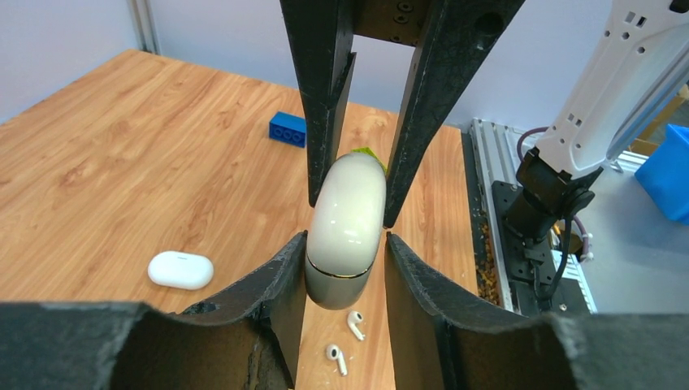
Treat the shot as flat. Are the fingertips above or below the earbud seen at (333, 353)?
above
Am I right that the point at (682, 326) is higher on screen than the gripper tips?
no
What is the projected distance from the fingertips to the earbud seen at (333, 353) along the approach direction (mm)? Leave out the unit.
21
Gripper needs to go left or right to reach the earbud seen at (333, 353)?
left
